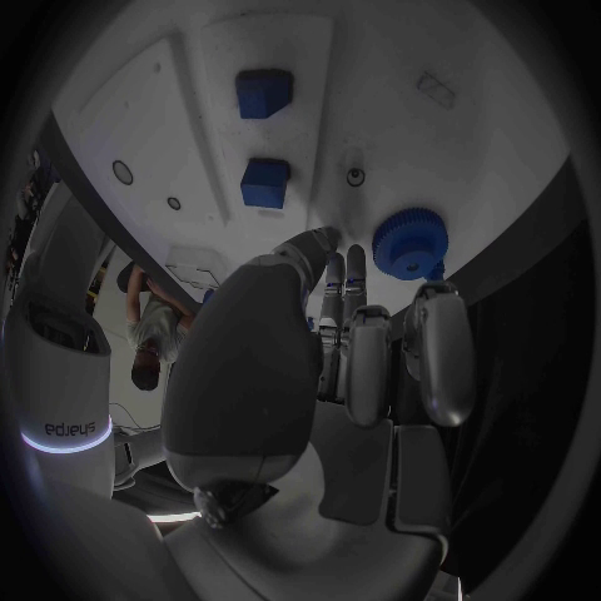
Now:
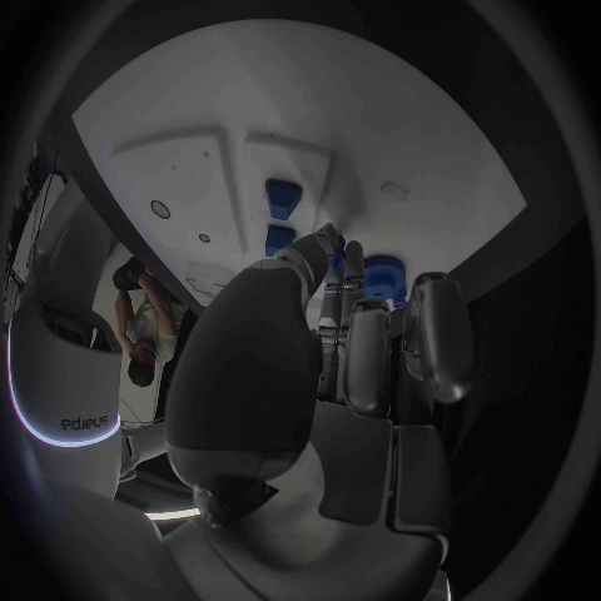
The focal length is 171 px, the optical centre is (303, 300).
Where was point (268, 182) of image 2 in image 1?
[239, 77]
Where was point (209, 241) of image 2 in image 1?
[180, 206]
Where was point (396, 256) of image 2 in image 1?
[434, 209]
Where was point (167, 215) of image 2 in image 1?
[130, 180]
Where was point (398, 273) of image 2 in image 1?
[438, 232]
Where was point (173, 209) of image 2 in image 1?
[135, 170]
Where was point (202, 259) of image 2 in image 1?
[181, 239]
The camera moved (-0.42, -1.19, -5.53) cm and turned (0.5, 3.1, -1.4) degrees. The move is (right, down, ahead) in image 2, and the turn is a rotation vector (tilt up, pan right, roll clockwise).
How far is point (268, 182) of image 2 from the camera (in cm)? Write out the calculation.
Match in image 1: (239, 77)
Lens distortion: too large to triangulate
Depth by eye: about 9.7 cm
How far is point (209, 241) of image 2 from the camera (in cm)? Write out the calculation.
Match in image 1: (180, 206)
Lens distortion: too large to triangulate
Depth by eye: about 15.5 cm
